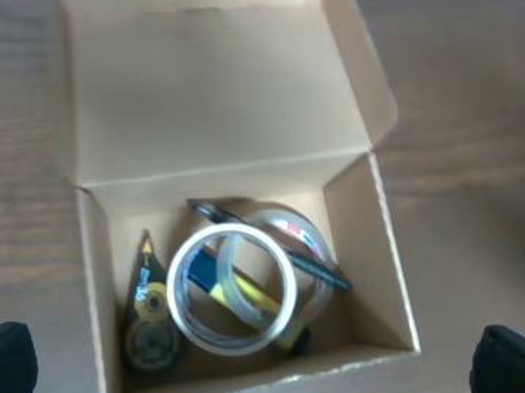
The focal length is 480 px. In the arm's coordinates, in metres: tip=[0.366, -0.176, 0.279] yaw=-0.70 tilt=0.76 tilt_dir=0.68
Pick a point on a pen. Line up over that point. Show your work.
Pen: pixel (214, 213)
Going straight down, the gripper lands at: (181, 331)
Gap right in the image ≈ 0.021 m
Gap up in the image ≈ 0.086 m
Image right, in the arm's axes = (cos(yaw), sin(yaw)) = (cos(-0.70), sin(-0.70)) = (0.765, -0.644)
Image up, in the arm's axes = (-sin(yaw), cos(yaw)) = (0.644, 0.765)
Move = gap right × image right + gap up × image up = 0.021 × (0.765, -0.644) + 0.086 × (0.644, 0.765) = (0.071, 0.052) m
New position = tip + move = (0.366, -0.176) + (0.071, 0.052) = (0.437, -0.124) m
Length of the move = √(0.071² + 0.052²) = 0.088 m
Already lined up (within 0.02 m)? 0.088 ≥ 0.02, so no
